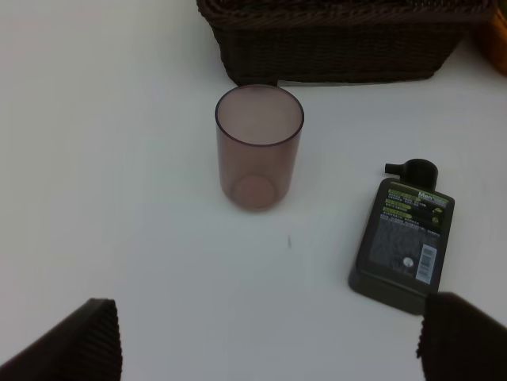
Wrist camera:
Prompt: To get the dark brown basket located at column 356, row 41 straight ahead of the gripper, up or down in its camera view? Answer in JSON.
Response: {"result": "up"}

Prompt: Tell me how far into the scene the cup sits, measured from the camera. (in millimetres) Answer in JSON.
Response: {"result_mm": 413}

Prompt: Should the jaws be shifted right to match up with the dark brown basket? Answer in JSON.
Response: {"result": true}

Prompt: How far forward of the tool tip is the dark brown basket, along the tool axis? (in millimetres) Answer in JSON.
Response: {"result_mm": 394}

